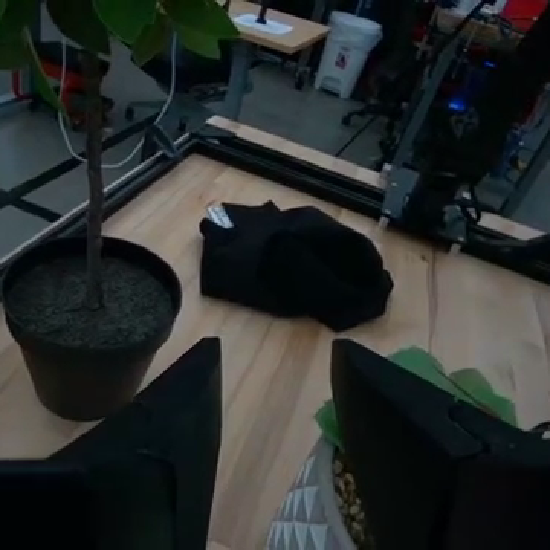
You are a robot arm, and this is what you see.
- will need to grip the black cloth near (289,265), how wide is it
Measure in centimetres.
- 12.4 cm
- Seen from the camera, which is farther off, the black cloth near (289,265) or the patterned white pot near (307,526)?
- The black cloth
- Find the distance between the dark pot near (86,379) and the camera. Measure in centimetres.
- 32.0 cm
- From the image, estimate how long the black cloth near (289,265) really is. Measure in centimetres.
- 21.7 cm
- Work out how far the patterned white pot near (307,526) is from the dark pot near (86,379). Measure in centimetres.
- 16.6 cm
